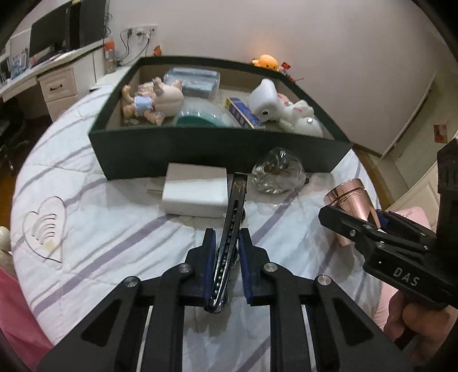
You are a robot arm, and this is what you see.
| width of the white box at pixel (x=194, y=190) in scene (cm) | 4.9 |
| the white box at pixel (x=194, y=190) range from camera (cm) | 13.2 |
